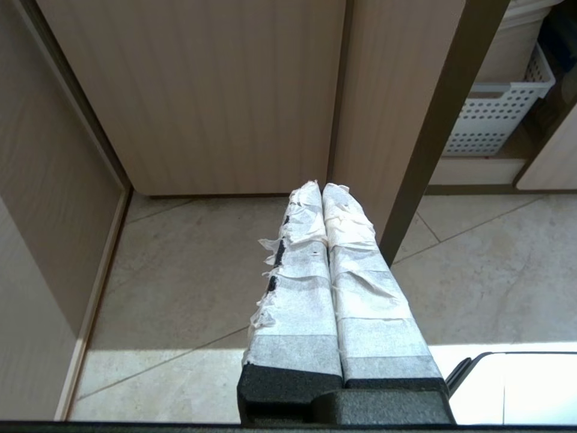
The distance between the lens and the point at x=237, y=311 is 767 millimetres.
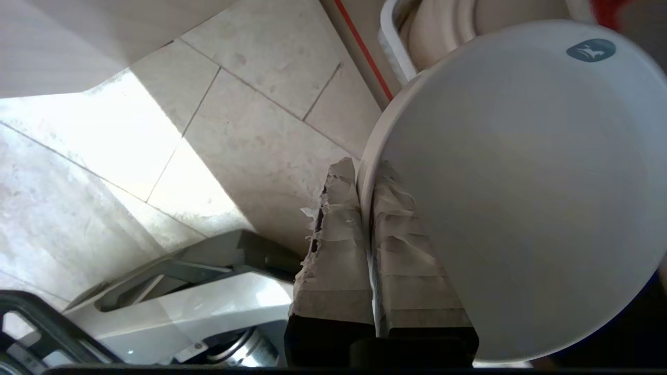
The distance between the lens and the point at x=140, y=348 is 546 millimetres.
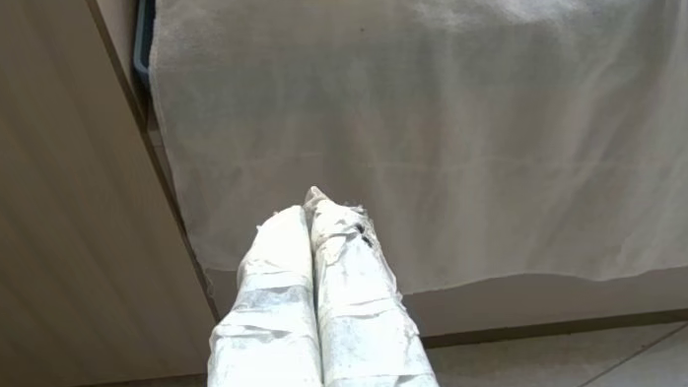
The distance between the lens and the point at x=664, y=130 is 476 millimetres.
